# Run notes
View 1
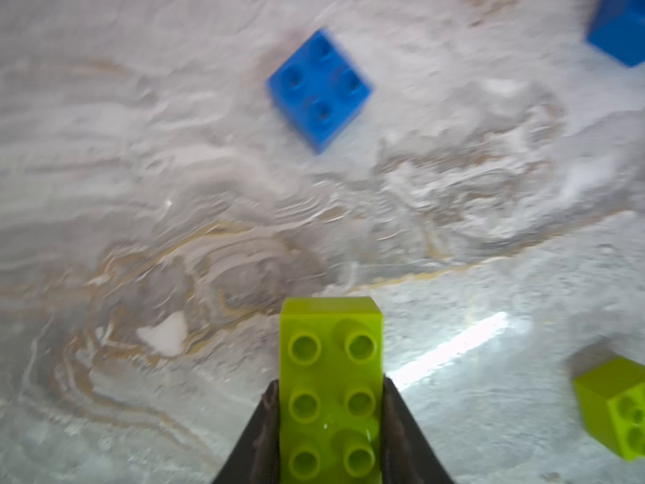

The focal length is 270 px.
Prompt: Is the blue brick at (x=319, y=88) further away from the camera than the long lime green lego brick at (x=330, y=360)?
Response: Yep

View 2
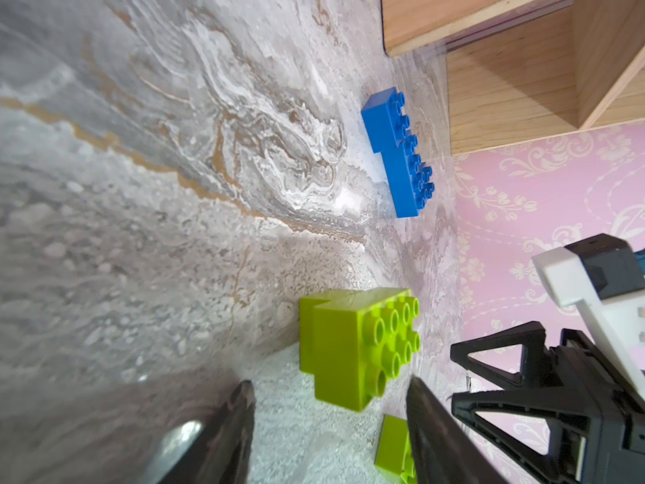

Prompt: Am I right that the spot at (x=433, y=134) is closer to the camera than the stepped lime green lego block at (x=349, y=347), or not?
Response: Nope

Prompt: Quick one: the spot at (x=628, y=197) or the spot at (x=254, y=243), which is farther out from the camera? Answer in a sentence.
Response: Of the spot at (x=254, y=243) and the spot at (x=628, y=197), the more remote from the camera is the spot at (x=628, y=197).

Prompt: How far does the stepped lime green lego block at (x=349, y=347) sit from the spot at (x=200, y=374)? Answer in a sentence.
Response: A straight line from the spot at (x=200, y=374) to the stepped lime green lego block at (x=349, y=347) would be 1.9 inches long.

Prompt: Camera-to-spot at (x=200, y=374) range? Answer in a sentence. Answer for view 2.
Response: Relative to the camera, the spot at (x=200, y=374) sits at a depth of 3.4 inches.

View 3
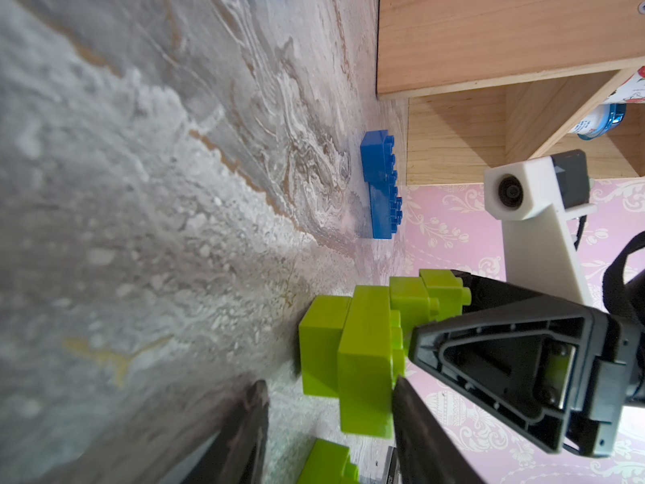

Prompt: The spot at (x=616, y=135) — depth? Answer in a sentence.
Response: The spot at (x=616, y=135) has a depth from the camera of 19.0 inches.

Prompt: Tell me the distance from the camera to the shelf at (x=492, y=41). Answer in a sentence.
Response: The camera sees the shelf at (x=492, y=41) at a depth of 9.3 inches.

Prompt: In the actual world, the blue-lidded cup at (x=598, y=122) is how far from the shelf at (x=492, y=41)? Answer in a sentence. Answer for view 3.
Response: The distance separating the blue-lidded cup at (x=598, y=122) and the shelf at (x=492, y=41) is roughly 12.8 inches.

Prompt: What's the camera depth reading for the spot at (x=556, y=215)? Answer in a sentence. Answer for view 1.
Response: The range from the camera to the spot at (x=556, y=215) is 5.5 inches.

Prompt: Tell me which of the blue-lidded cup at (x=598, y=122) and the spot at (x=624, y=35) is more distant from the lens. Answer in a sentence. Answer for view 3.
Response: Of the blue-lidded cup at (x=598, y=122) and the spot at (x=624, y=35), the one sitting further away is the blue-lidded cup at (x=598, y=122).

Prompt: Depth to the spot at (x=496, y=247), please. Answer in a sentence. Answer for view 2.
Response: Looking through the camera, the spot at (x=496, y=247) is about 24.0 inches away.

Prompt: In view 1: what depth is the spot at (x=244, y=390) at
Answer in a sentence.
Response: From the lens, the spot at (x=244, y=390) is about 5.2 inches away.

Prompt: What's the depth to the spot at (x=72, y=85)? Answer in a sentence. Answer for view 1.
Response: The camera's distance to the spot at (x=72, y=85) comes out to 4.8 inches.

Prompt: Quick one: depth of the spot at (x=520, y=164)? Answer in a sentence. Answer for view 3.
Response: The depth of the spot at (x=520, y=164) is 6.0 inches.

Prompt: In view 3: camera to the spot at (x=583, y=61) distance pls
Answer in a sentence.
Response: The camera is separated from the spot at (x=583, y=61) by 8.3 inches.

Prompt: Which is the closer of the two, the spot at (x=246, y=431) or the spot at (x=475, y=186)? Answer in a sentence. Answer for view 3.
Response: Of the spot at (x=246, y=431) and the spot at (x=475, y=186), the shallower in depth is the spot at (x=246, y=431).

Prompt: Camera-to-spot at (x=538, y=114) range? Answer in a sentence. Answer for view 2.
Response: The camera is separated from the spot at (x=538, y=114) by 18.6 inches.

